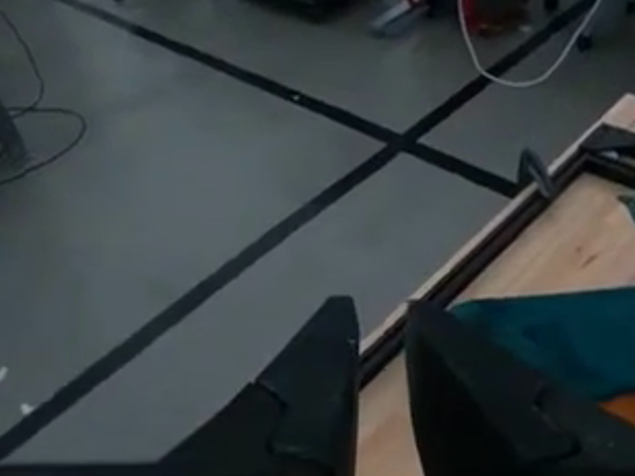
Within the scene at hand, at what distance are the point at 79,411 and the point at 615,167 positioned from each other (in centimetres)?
151.2

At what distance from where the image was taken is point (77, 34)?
3737 mm

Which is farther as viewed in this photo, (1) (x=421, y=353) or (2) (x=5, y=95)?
(2) (x=5, y=95)

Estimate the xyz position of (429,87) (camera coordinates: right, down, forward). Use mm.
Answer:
(470, -630, 2773)

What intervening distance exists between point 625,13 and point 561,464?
3355 millimetres

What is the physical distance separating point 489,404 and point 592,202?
2.675ft

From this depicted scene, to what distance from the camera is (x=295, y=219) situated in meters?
2.266

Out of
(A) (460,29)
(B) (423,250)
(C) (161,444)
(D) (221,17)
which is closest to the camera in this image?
(C) (161,444)

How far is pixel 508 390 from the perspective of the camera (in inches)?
2.88

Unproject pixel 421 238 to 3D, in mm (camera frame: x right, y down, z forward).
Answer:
(327, -1, 2096)

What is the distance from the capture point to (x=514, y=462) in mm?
62

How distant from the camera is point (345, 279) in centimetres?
201.7

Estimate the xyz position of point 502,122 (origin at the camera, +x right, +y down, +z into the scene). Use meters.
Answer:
(0.697, -0.437, 2.505)

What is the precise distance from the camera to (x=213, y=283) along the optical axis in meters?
2.102

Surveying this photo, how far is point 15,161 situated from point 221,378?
5.235 ft

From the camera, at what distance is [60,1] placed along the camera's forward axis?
418.1 centimetres

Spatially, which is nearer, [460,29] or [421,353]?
[421,353]

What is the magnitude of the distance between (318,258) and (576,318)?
145.3 centimetres

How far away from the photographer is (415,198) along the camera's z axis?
7.382ft

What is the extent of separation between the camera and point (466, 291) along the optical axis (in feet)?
2.446

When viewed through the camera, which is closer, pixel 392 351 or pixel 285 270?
pixel 392 351

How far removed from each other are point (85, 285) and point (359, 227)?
91.5 cm

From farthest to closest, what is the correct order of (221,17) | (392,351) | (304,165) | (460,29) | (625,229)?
(221,17) > (460,29) > (304,165) > (625,229) > (392,351)
